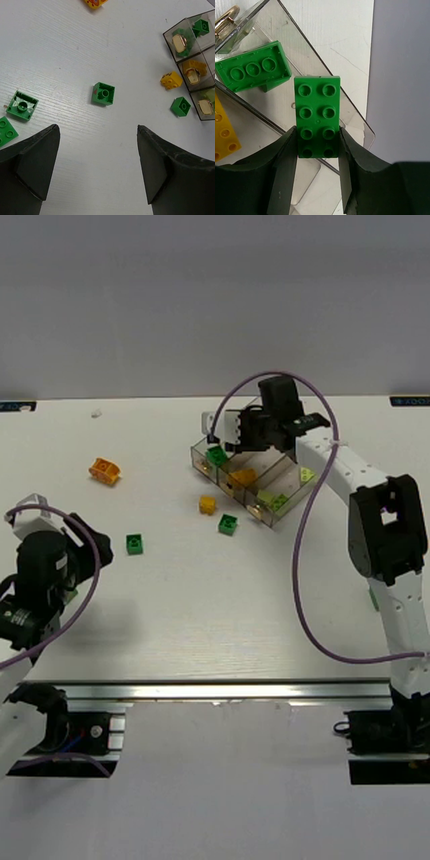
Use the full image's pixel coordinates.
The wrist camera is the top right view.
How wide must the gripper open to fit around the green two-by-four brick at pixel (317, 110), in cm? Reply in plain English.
The green two-by-four brick at pixel (317, 110) is roughly 3 cm across.
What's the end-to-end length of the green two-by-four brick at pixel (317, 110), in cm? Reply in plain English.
The real-world length of the green two-by-four brick at pixel (317, 110) comes to approximately 6 cm.
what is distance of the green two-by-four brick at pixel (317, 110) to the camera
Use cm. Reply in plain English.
Relative to the camera, the green two-by-four brick at pixel (317, 110) sits at a depth of 13 cm.
